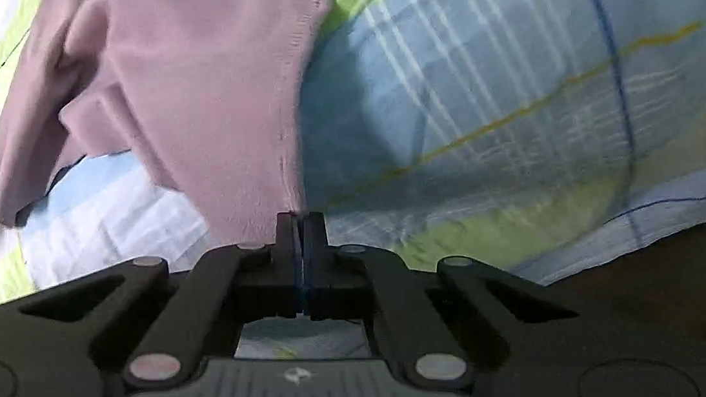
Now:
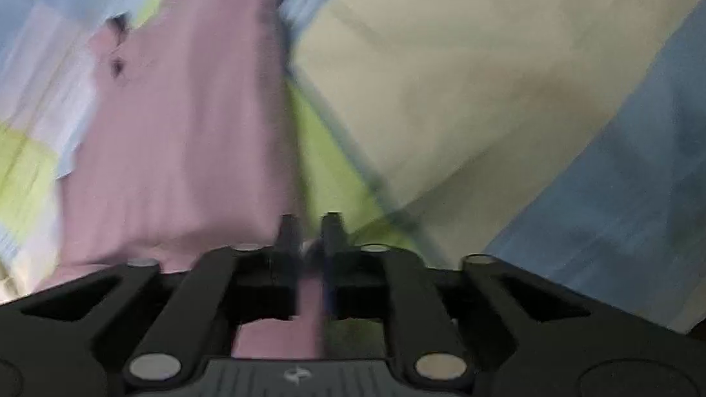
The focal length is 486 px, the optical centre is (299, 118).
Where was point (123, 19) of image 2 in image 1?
out of view
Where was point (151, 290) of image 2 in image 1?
on the gripper
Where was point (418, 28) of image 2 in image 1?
out of view
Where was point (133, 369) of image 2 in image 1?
on the gripper
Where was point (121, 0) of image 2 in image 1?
out of view
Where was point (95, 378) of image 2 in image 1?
on the gripper
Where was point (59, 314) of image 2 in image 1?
on the gripper
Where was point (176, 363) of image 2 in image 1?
on the gripper
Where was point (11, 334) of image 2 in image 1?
on the gripper
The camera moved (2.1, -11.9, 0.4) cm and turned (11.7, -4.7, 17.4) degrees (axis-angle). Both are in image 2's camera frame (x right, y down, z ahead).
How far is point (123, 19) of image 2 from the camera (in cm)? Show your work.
Same point in image 1: out of view, so can't triangulate
Estimated depth ≈ 48.2 cm
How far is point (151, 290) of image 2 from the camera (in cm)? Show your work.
Same point in image 1: it moves with the camera, so can't triangulate
Estimated depth ≈ 7.9 cm
